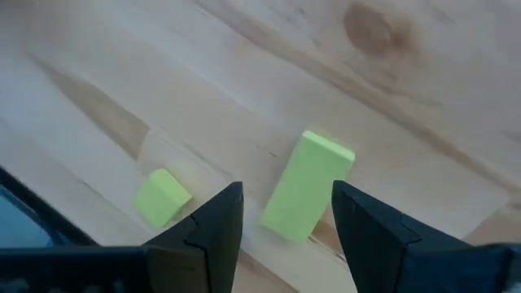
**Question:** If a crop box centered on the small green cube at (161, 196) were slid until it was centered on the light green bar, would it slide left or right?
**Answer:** right

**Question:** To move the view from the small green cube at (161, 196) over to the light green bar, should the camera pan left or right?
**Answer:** right

